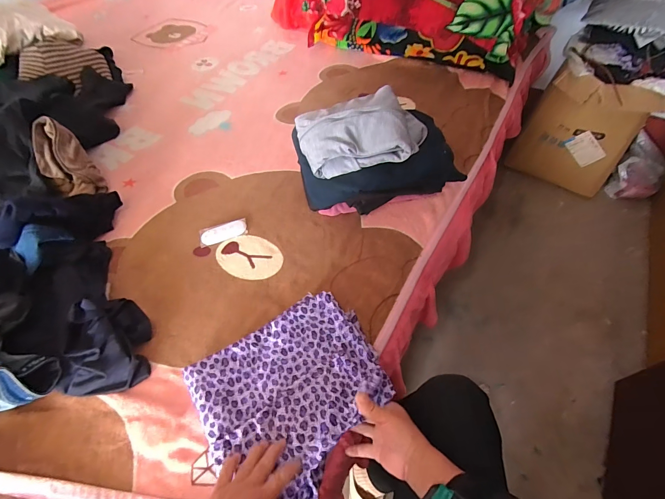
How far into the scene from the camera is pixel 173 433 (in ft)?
1.548

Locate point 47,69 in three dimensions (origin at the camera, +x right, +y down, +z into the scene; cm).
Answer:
(-80.7, -50.8, 92.7)

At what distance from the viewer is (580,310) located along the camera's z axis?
0.946m

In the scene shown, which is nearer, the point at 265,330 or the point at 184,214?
the point at 265,330

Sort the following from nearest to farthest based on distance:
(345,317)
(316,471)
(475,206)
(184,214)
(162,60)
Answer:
(316,471)
(345,317)
(184,214)
(475,206)
(162,60)

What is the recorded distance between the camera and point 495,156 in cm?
89.8

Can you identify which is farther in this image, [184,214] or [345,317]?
[184,214]

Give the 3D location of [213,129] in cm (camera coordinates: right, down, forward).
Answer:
(-33.4, -33.8, 92.1)

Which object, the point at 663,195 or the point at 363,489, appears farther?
the point at 663,195

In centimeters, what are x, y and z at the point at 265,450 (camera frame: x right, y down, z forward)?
(-8.7, 26.2, 42.8)

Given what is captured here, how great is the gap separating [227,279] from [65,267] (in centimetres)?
29.6

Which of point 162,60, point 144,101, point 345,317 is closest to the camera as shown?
point 345,317

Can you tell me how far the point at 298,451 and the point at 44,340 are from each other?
0.468 meters

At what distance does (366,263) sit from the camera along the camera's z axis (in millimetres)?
632

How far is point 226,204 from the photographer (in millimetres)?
749

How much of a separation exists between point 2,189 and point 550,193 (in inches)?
62.33

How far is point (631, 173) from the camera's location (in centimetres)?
110.4

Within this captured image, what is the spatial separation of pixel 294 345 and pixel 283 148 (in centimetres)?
54.4

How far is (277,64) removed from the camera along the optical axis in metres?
1.087

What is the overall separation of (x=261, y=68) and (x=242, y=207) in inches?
23.84

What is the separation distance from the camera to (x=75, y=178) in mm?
748

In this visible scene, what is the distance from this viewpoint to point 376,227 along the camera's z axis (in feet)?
2.235

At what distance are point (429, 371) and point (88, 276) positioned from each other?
0.808 m
